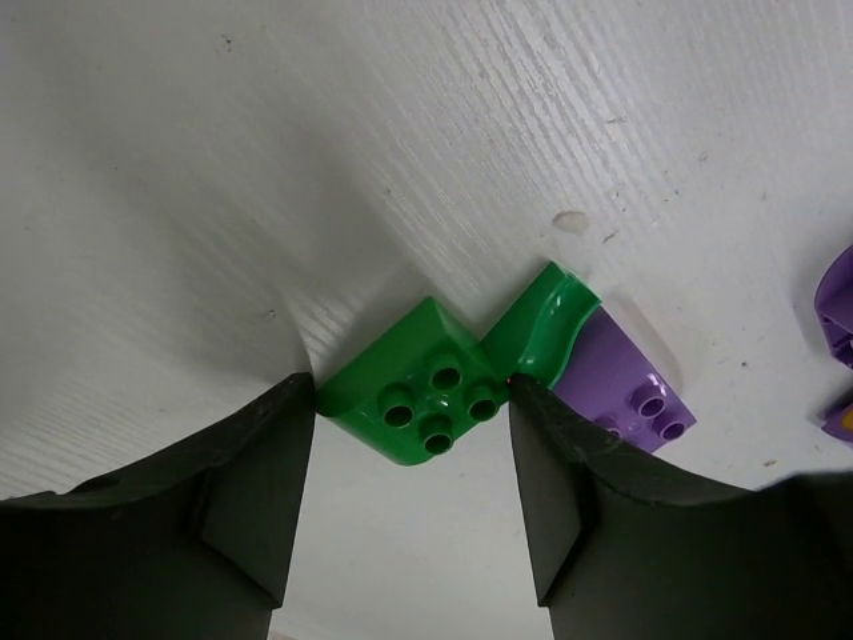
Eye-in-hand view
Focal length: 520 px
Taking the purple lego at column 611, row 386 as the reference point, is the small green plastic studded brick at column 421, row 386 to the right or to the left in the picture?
left

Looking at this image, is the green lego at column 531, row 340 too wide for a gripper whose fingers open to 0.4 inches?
Yes.

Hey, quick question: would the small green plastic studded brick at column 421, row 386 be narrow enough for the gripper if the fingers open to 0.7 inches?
No.

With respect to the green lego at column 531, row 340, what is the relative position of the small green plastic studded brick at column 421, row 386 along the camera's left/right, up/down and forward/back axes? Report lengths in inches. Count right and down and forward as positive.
(-1.2, 0.5, -0.2)

